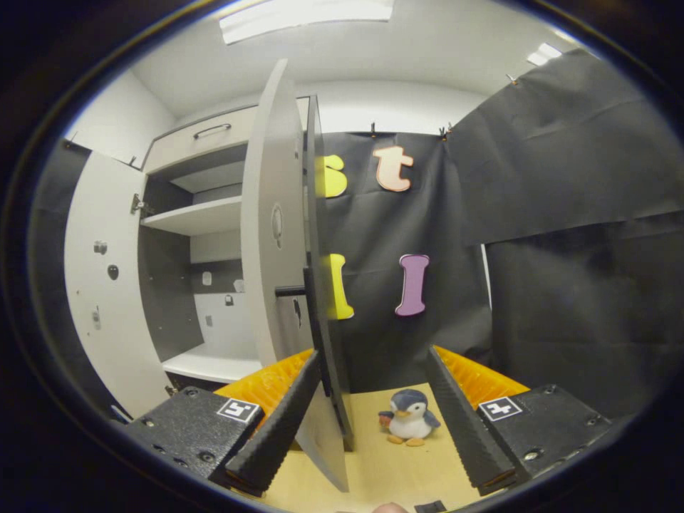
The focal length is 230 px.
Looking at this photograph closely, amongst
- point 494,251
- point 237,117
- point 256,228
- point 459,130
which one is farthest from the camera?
point 459,130

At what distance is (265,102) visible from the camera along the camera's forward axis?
182 millimetres

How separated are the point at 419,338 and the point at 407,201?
0.703 metres

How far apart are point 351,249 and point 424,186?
1.578ft

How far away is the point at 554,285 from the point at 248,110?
106.7cm

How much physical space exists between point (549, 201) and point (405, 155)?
745 millimetres

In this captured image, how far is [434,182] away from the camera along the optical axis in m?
0.974

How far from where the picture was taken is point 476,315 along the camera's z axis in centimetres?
86.0

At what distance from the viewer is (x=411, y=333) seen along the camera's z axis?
3.043ft

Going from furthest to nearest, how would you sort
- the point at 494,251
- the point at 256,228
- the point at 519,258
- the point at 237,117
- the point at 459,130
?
the point at 459,130, the point at 494,251, the point at 519,258, the point at 237,117, the point at 256,228

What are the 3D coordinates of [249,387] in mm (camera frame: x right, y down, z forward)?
(-50, 75, 93)

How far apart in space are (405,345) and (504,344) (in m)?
0.439

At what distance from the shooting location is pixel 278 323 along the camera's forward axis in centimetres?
19.0

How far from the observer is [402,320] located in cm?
93.5

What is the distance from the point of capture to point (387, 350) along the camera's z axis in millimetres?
927

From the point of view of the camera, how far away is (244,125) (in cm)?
45.5

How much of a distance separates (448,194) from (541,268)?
0.611 metres

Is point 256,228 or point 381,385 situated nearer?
point 256,228

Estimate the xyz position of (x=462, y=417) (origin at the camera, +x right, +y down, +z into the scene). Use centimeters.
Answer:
(4.7, 7.7, 6.3)

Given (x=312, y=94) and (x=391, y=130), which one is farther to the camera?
(x=391, y=130)

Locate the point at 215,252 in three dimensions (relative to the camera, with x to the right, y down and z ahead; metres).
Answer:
(-0.437, -0.017, 0.705)

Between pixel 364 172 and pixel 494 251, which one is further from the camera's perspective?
pixel 364 172

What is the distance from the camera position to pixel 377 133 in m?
1.070
